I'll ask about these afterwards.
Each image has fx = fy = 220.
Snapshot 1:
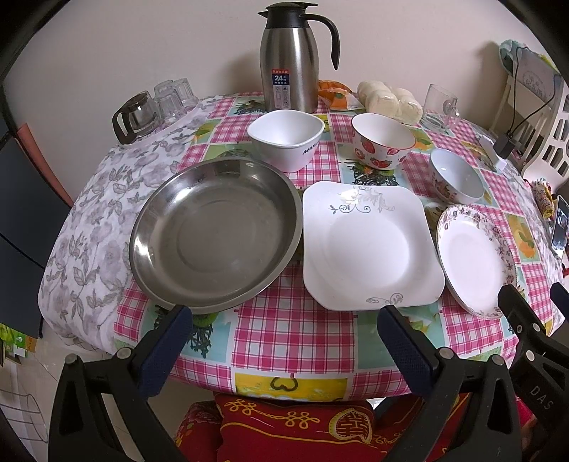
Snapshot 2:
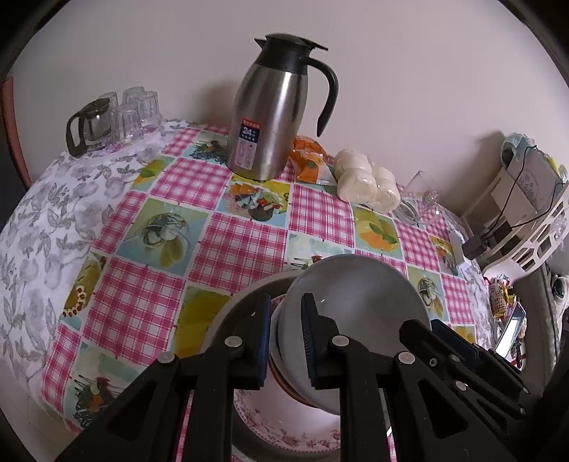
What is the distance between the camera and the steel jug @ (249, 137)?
Approximately 33.1 centimetres
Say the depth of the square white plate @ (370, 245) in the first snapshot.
Approximately 25.2 centimetres
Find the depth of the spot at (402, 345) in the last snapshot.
Approximately 13.2 centimetres
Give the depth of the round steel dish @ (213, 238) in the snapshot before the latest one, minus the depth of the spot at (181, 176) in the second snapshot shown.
-7.7 centimetres
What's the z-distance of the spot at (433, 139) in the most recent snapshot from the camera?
Approximately 46.6 centimetres
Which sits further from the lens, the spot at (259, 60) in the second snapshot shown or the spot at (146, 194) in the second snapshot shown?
The spot at (146, 194) in the second snapshot shown
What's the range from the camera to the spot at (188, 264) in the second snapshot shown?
Approximately 27.2 centimetres
